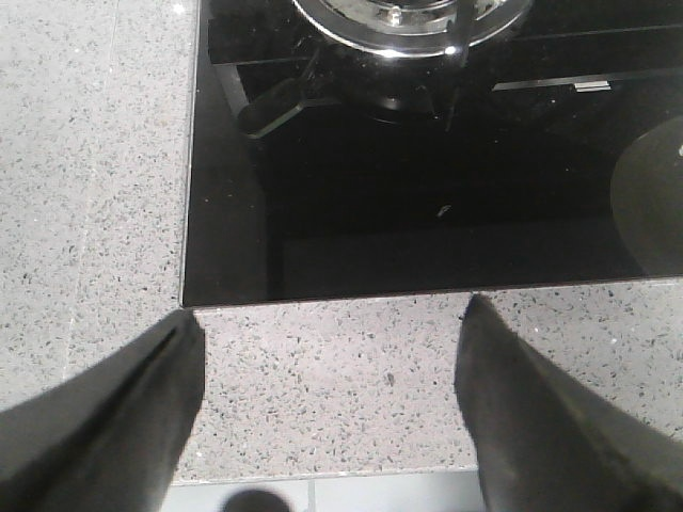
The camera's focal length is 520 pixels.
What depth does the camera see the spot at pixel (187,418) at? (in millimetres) I'd say 107 mm.
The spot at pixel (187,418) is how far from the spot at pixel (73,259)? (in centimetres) Just about 23 cm.
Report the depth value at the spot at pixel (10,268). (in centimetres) I'd say 30 cm.
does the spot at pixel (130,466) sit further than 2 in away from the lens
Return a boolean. true
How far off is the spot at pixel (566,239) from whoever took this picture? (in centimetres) Looks like 29 cm.
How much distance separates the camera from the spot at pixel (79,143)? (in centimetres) The depth is 33 cm.
